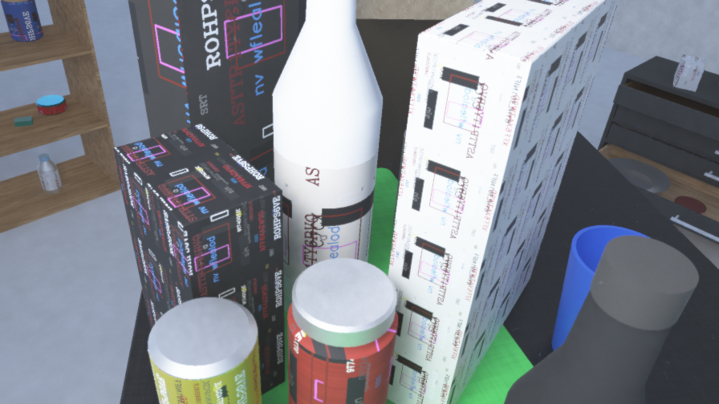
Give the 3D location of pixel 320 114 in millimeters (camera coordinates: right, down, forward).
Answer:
(-25, -56, 361)

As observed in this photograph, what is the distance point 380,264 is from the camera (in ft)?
1.752

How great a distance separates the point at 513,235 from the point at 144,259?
0.794ft

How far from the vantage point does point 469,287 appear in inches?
12.59

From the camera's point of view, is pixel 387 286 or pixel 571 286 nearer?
pixel 387 286

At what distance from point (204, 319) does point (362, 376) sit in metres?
0.090

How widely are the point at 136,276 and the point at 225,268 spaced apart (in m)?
1.385

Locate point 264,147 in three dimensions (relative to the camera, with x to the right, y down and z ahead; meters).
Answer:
(-0.083, -0.048, 0.497)

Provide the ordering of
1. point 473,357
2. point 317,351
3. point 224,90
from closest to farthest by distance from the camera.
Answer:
point 317,351 → point 473,357 → point 224,90

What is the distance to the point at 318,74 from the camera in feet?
1.168

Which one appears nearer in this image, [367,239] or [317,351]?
[317,351]

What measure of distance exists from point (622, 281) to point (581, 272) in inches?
8.81

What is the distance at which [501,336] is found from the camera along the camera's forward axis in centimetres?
47.0

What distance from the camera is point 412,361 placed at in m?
0.377

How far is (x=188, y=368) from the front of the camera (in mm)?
263

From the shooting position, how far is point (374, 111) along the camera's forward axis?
0.377 m

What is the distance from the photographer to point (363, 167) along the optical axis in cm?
39.5

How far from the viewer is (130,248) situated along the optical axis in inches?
65.94

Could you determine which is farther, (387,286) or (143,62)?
(143,62)

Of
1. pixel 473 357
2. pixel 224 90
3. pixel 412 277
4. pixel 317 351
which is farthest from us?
pixel 224 90

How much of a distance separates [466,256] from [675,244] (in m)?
0.390

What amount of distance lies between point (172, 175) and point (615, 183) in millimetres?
551

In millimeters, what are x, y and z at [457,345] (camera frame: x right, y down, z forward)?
(60, 88, 347)
